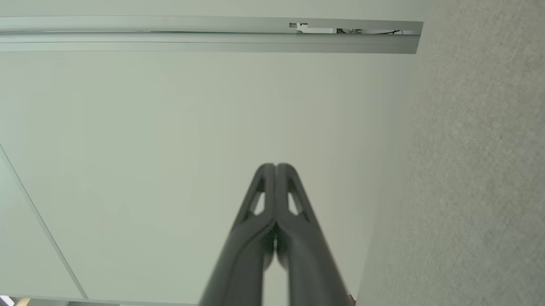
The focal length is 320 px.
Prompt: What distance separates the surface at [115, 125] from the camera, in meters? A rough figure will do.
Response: 0.79

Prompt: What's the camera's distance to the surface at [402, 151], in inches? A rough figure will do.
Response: 15

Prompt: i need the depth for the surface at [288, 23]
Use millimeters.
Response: 629

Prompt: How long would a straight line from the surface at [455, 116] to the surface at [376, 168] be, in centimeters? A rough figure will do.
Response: 58

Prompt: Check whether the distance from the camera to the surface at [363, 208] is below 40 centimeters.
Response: no

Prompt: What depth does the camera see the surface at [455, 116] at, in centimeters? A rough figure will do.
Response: 25

